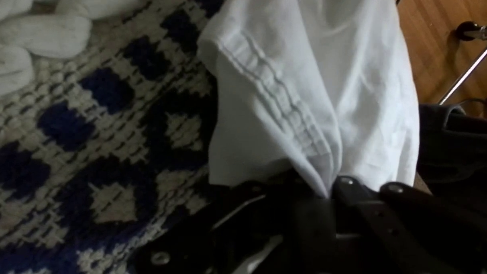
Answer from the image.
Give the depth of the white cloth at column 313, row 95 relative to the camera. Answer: approx. 12 cm
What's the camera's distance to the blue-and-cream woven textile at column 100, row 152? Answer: approx. 12 cm
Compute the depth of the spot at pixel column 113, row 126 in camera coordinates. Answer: approx. 12 cm
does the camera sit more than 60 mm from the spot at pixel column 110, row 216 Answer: yes
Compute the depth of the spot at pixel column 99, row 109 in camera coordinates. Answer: approx. 12 cm
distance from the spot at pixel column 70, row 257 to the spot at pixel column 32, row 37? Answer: approx. 8 cm
